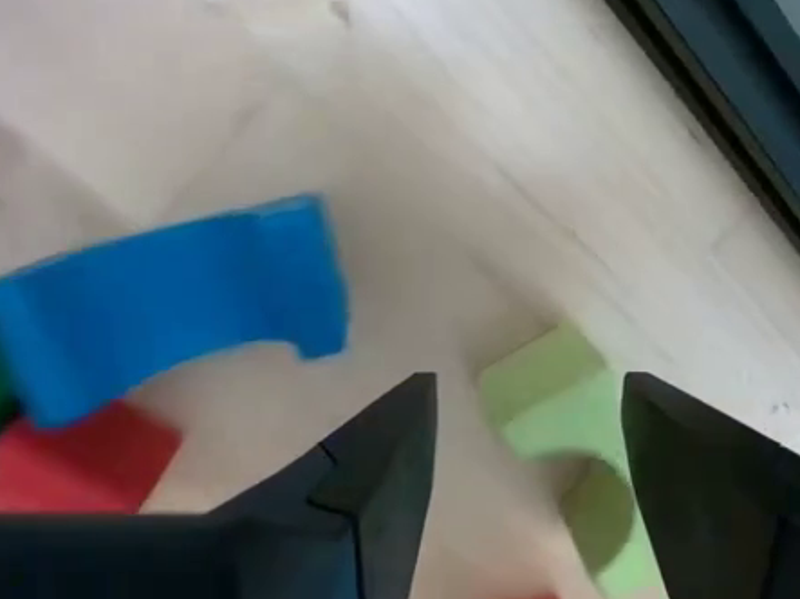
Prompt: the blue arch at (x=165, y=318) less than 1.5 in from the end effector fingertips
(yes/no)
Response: no

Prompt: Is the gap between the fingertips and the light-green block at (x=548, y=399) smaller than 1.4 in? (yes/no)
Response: yes

